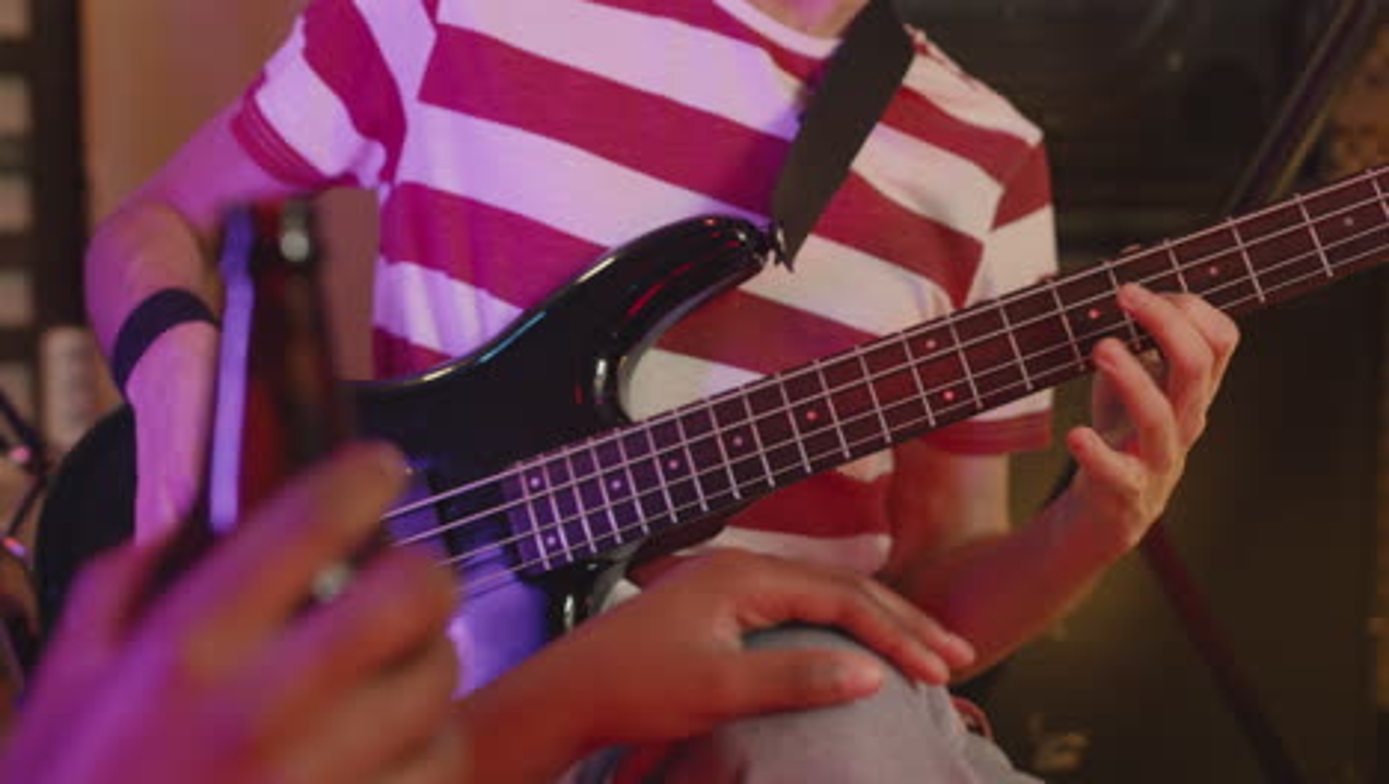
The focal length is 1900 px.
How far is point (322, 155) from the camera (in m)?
1.294
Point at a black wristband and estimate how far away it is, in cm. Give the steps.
Pixel: (152, 328)
Endpoints: (111, 366), (191, 292)
Span in the image = √((191 − 111)² + (366 − 292)²) = 109 px
Actual span ≈ 6.7 cm
Distance from the camera = focal length × actual span / span in the image = 1900 × 6.7 / 109 = 116.8 cm
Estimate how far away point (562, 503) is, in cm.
113.8
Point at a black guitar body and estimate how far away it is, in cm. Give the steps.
Pixel: (473, 438)
Endpoints: (46, 616), (764, 259)
Span in the image = √((764 − 46)² + (616 − 259)²) = 802 px
Actual span ≈ 48.4 cm
Distance from the camera = focal length × actual span / span in the image = 1900 × 48.4 / 802 = 114.7 cm
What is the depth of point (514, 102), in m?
1.283
